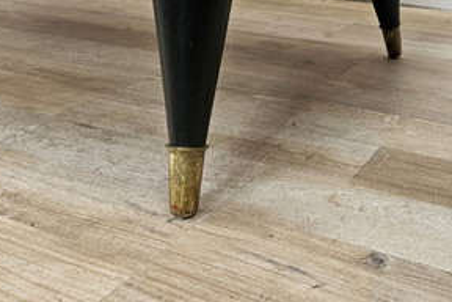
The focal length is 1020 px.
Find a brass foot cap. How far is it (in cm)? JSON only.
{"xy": [185, 180], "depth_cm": 57.7}
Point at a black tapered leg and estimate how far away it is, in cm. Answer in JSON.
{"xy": [190, 38], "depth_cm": 56.1}
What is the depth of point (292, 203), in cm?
60.0
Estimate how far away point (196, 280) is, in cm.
52.0
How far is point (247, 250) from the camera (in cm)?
54.8
